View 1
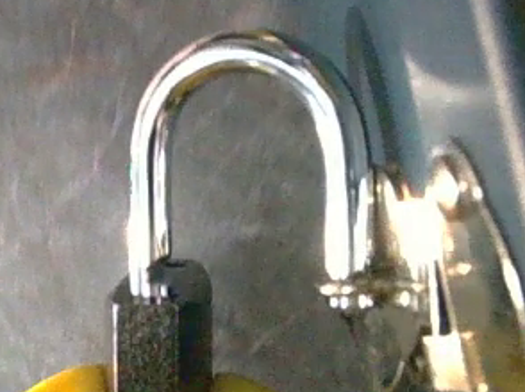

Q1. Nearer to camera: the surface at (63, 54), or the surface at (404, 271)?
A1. the surface at (404, 271)

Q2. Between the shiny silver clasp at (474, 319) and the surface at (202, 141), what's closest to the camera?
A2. the shiny silver clasp at (474, 319)

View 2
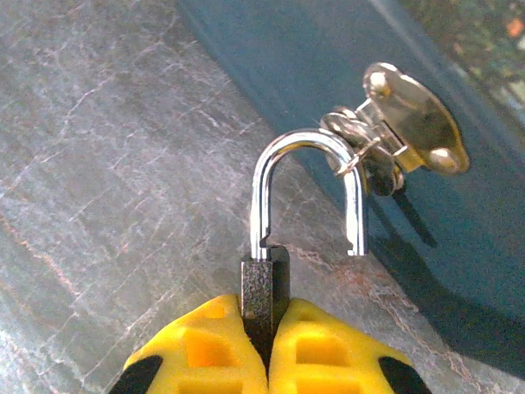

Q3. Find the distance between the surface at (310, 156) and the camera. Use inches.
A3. 4.3 in

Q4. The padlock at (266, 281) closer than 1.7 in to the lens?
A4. nope

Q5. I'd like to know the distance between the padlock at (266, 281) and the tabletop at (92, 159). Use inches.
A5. 2.7 in

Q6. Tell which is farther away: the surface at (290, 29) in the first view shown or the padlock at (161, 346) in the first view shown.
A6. the surface at (290, 29) in the first view shown

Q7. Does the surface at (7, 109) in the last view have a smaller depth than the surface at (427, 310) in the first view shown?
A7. nope

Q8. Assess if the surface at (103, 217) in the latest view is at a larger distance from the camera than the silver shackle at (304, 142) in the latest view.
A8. yep

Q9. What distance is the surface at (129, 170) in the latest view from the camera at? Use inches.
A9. 4.3 in

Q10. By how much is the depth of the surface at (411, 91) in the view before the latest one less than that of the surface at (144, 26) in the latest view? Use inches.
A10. 1.8 in

